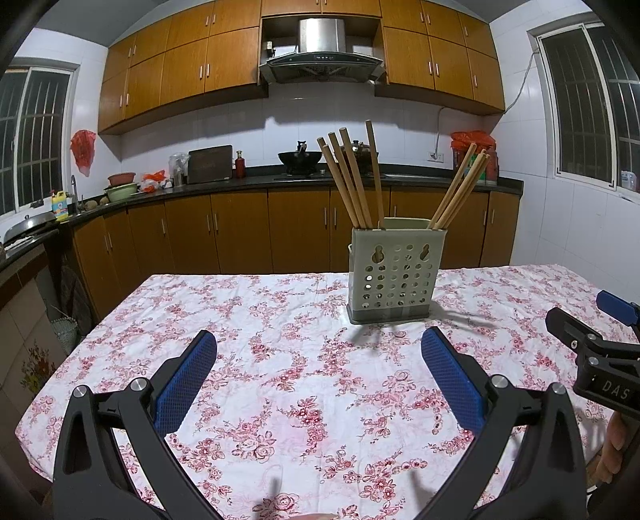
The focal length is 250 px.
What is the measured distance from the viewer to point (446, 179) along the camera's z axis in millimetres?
1795

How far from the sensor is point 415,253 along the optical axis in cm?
32.0

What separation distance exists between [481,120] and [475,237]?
4.252 ft

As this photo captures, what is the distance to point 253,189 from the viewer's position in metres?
1.45

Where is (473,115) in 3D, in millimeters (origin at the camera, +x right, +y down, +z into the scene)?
(1495, -1406, 1744)

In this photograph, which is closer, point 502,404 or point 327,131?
point 502,404

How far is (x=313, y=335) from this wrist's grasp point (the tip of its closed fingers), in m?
0.22

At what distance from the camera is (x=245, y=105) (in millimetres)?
1735

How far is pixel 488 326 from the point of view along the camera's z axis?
12.62 inches

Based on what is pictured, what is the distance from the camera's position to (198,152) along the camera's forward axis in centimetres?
181.1

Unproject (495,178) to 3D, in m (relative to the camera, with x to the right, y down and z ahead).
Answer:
(1.566, -0.724, 1.708)

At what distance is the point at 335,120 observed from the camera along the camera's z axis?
1810 millimetres

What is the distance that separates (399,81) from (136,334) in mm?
1973

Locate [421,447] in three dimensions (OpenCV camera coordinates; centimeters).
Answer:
(9.3, 17.2, 16.4)

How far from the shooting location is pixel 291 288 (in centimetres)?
46.3

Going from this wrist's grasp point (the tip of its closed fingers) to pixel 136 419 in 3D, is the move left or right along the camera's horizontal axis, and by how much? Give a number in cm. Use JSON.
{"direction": "left", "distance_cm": 5.5}

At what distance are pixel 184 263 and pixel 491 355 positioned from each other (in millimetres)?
1827

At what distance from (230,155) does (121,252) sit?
1180mm

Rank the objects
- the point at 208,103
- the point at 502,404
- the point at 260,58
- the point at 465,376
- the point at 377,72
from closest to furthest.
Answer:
the point at 502,404, the point at 465,376, the point at 260,58, the point at 377,72, the point at 208,103

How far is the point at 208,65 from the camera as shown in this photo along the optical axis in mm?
1266

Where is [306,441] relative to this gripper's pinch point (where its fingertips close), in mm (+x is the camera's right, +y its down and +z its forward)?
(-12, 132, 51)

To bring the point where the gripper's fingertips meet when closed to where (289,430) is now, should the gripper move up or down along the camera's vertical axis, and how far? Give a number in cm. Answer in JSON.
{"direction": "down", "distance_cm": 12.7}

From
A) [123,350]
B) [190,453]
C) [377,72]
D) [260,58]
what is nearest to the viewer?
[190,453]

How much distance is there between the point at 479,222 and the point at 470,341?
64.19 inches

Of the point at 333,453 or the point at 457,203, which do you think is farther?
the point at 457,203

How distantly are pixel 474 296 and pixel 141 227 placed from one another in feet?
6.54

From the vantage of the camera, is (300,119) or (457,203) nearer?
(457,203)
